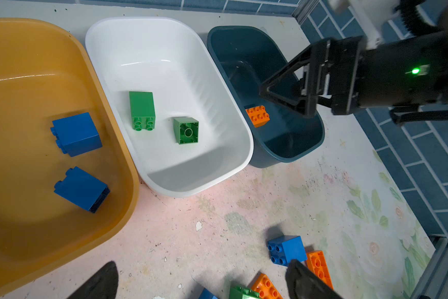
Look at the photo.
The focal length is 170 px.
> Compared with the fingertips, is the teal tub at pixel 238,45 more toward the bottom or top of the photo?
The teal tub at pixel 238,45 is closer to the top edge than the fingertips.
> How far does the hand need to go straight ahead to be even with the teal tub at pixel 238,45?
34.0 cm ahead.
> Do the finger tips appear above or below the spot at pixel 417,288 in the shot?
In the shot, the finger tips are above the spot at pixel 417,288.
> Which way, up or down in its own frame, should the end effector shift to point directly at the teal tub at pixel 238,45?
The gripper should go up.
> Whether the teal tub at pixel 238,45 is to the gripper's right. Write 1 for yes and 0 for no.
1
